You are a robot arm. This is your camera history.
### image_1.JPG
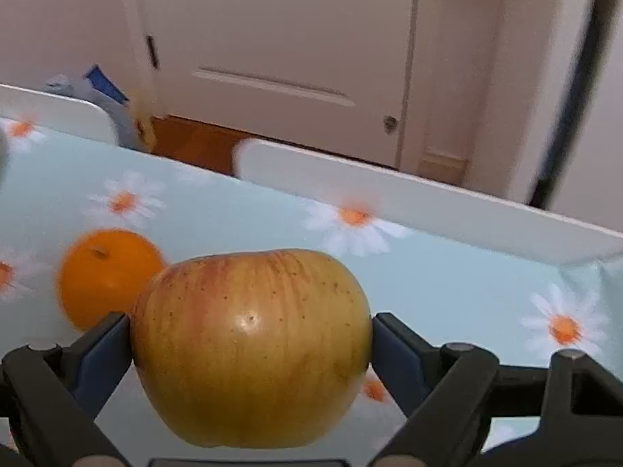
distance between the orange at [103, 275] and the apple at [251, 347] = 6 in
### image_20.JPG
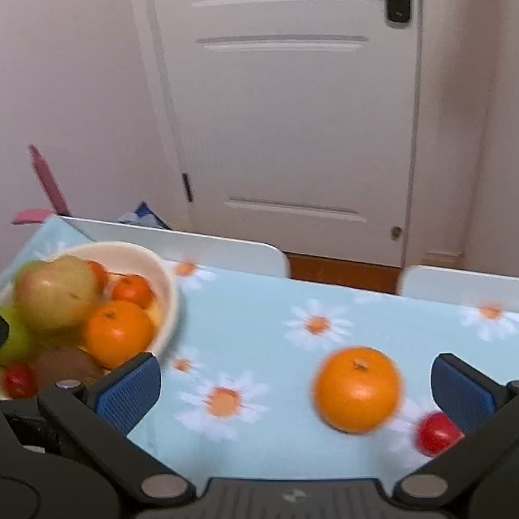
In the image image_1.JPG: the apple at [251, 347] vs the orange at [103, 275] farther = the orange
